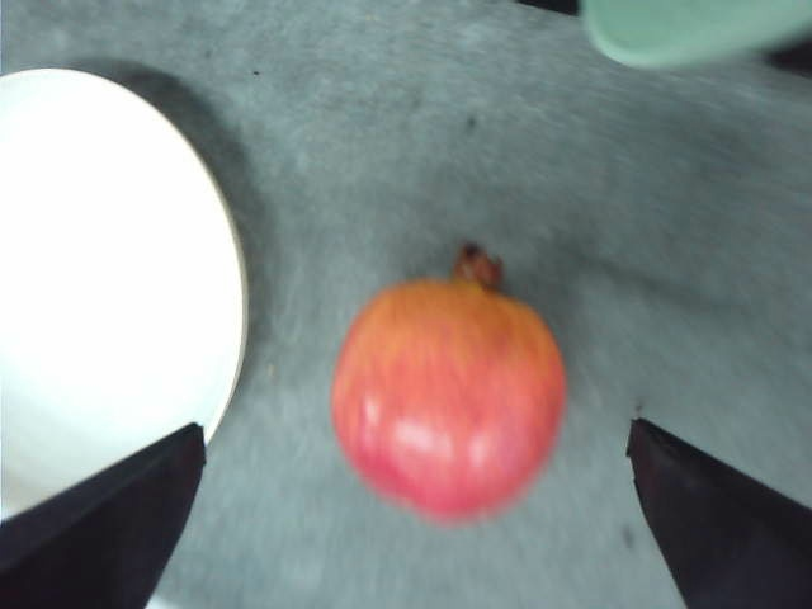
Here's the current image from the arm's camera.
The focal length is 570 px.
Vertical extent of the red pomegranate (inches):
3
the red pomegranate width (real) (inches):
3
